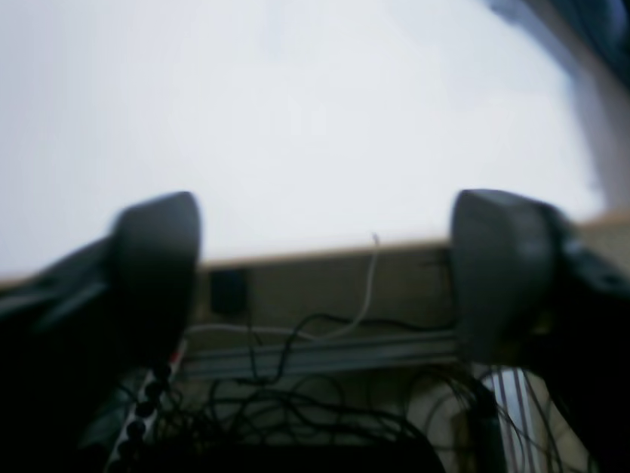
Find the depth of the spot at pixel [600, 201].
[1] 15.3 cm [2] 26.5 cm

1

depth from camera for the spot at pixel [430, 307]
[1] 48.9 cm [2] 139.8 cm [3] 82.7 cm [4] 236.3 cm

3

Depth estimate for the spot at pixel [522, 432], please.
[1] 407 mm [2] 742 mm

2

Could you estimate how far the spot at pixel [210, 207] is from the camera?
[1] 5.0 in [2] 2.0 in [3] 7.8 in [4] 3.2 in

3

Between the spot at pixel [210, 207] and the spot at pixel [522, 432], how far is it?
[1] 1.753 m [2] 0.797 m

2

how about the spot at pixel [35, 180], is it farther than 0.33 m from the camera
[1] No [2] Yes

1

